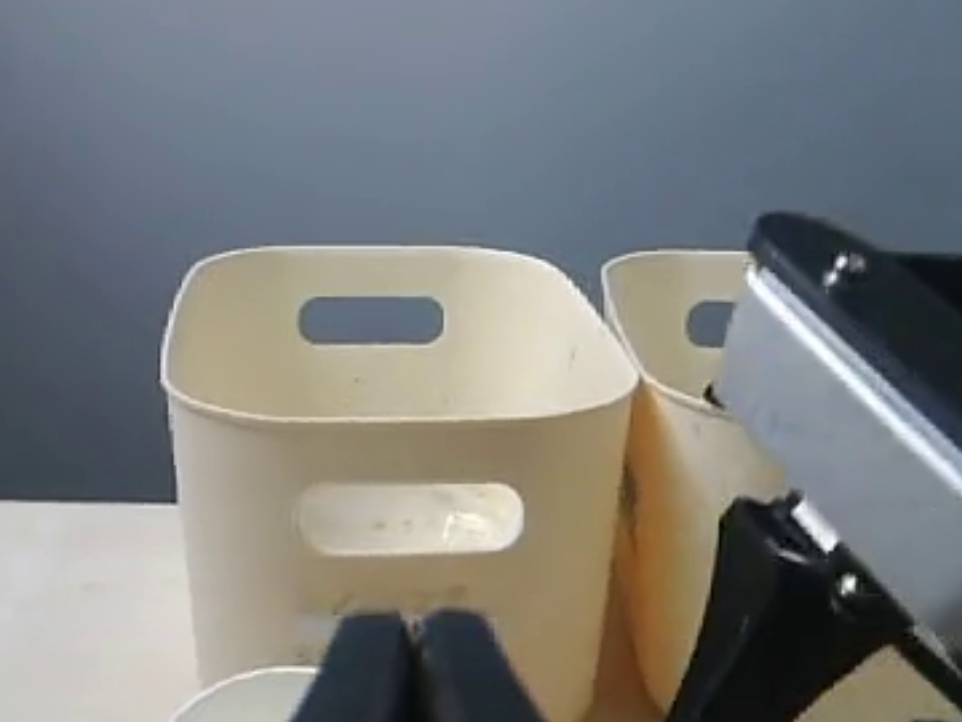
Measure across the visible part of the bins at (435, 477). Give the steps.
Physical size ≈ 15.5 cm
Edge pixels: (172, 443), (617, 502)
Size in the image = √((617 - 172)² + (502 - 443)²) = 449 px
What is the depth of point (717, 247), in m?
0.928
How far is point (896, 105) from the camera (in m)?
0.884
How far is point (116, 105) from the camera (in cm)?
92.2
